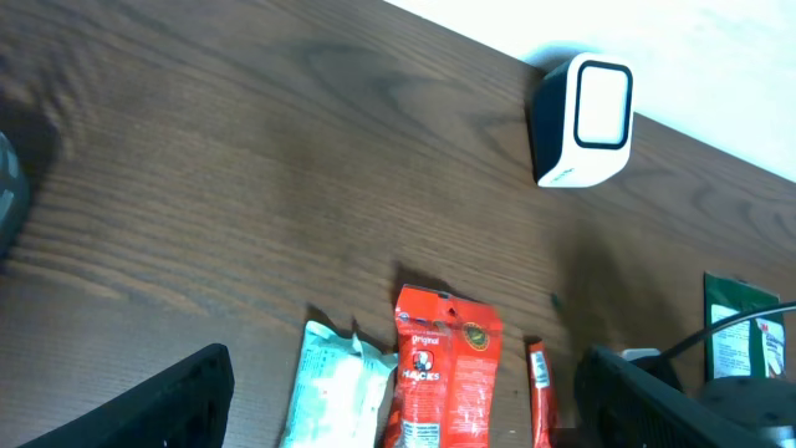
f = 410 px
Query: Quick one: lateral offset from the jaws to the larger red snack packet @ (449, 325)?
Result: right by 43 millimeters
Query: Would the hand remain short of the larger red snack packet @ (449, 325) following a 140 millimeters forward move along its axis? (Y/N)
Result: Y
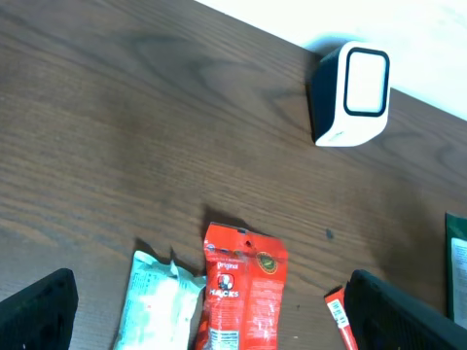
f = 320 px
Query: Quick one: lateral offset from the jaws to the green packet @ (163, 286)?
Result: left by 45 millimeters
Query: Would the hand remain short of the green packet @ (163, 286) following a 90 millimeters forward move along its axis? (Y/N)
Result: Y
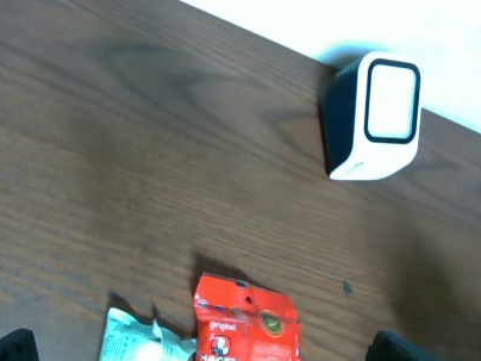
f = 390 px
Query: Quick one: lateral offset from the jaws to the green packet @ (144, 356)?
Result: left by 45 millimeters
Query: Would the hand remain short of the green packet @ (144, 356) following a 250 millimeters forward move along its axis? (Y/N)
Result: N
